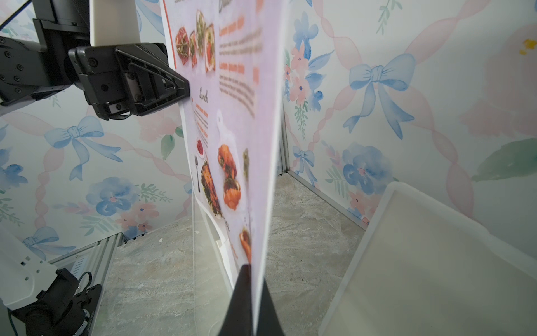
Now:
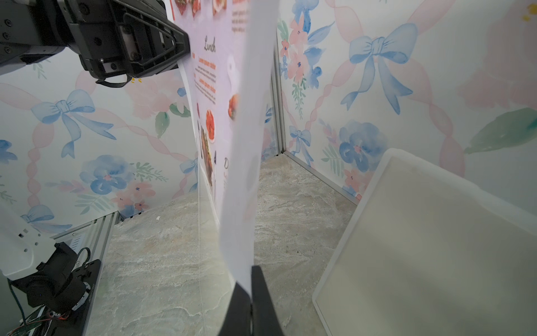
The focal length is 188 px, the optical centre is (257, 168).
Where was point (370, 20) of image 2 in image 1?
[368, 50]
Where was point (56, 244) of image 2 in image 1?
[57, 271]
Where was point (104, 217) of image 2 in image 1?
[108, 238]
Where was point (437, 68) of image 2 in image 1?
[438, 96]
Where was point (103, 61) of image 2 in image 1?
[109, 103]
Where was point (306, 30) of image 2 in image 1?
[307, 57]
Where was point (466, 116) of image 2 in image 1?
[470, 143]
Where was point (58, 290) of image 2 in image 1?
[56, 319]
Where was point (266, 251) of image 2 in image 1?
[270, 278]
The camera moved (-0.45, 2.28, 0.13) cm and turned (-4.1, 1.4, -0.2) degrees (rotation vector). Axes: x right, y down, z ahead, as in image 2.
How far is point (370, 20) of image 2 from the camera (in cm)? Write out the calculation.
In image 1: (368, 50)
Lens distortion: small, but non-square pixels can throw off triangulation
Depth by eye ≈ 39.7 cm
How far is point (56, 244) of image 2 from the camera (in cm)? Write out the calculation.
In image 1: (57, 271)
Lens distortion: small, but non-square pixels can throw off triangulation
Depth by eye ≈ 40.6 cm
